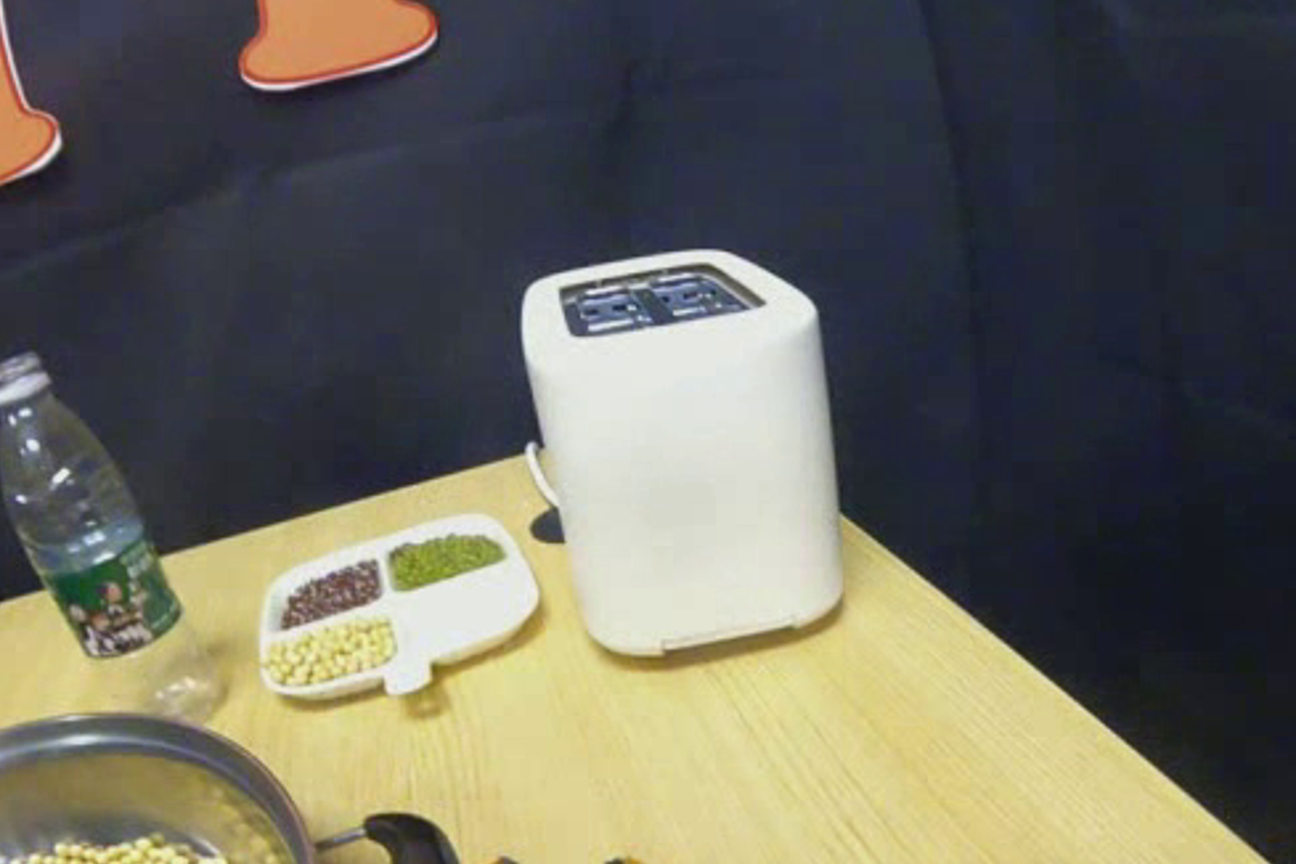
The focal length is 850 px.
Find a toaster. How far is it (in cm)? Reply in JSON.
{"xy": [685, 451], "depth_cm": 31.0}
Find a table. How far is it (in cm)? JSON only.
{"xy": [968, 857], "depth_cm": 22.5}
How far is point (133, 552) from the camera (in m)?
0.358
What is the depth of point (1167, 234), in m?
0.477
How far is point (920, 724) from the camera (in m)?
0.288
